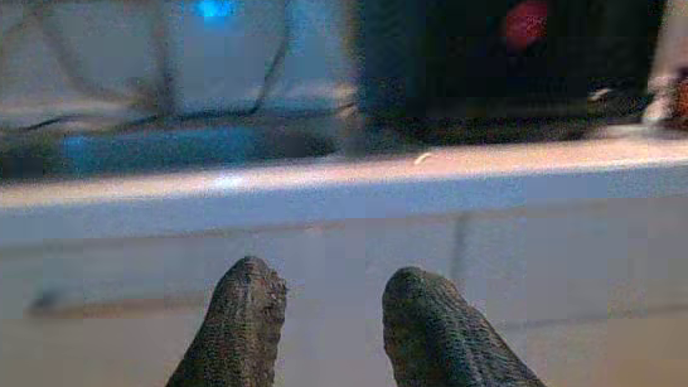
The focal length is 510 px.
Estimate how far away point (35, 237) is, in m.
0.379
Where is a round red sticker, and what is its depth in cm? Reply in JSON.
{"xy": [524, 24], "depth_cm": 55.0}
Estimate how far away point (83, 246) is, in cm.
38.7
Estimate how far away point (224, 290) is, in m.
0.089
